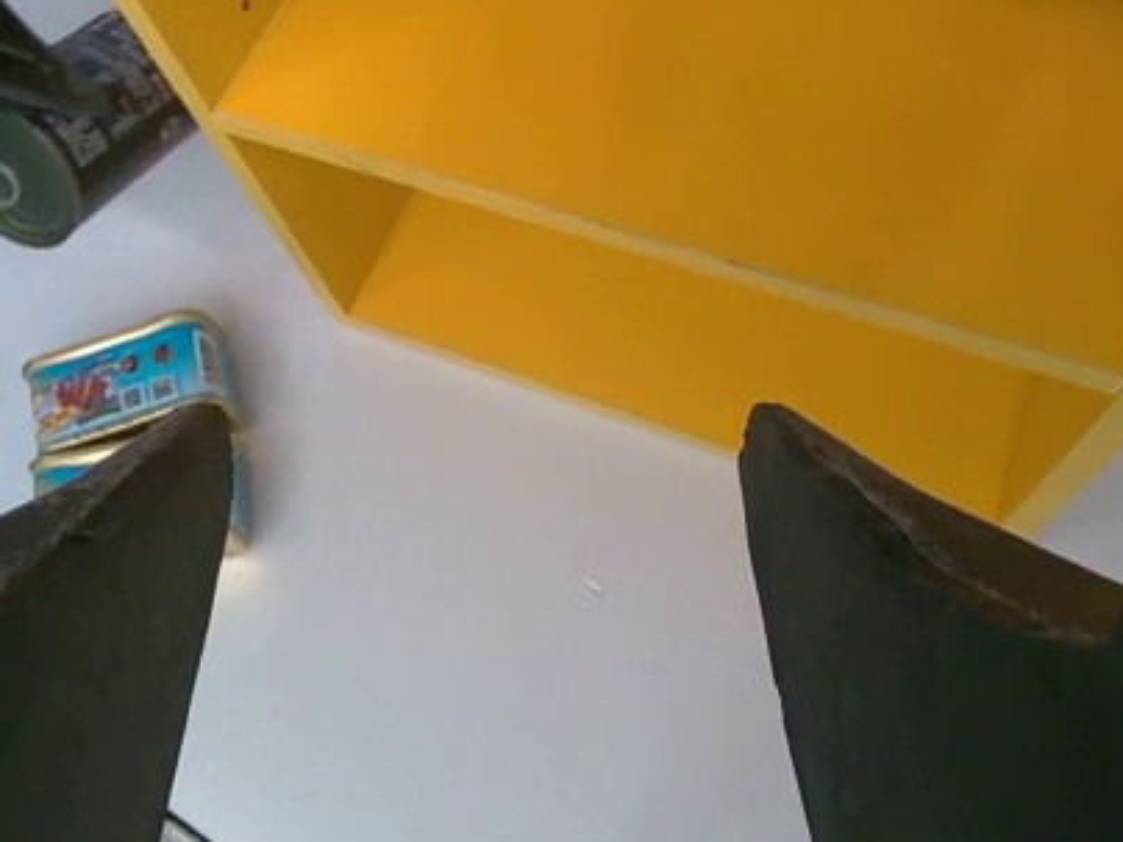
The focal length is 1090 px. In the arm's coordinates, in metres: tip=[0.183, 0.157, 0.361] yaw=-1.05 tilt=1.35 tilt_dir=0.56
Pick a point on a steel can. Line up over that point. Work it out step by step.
Steel can: pixel (109, 384)
Spot straight below the gripper: (627, 699)
Gap right in the image ≈ -0.239 m
Gap up in the image ≈ 0.145 m
Image right, in the arm's axes = (cos(yaw), sin(yaw)) = (cos(-1.05), sin(-1.05)) = (0.498, -0.867)
Image up, in the arm's axes = (-sin(yaw), cos(yaw)) = (0.867, 0.498)
Move = gap right × image right + gap up × image up = -0.239 × (0.498, -0.867) + 0.145 × (0.867, 0.498) = (0.007, 0.279) m
New position = tip + move = (0.183, 0.157) + (0.007, 0.279) = (0.190, 0.436) m
Length of the move = √(0.007² + 0.279²) = 0.279 m
Lined up to begin with (within 0.02 m)? 0.279 ≥ 0.02, so no
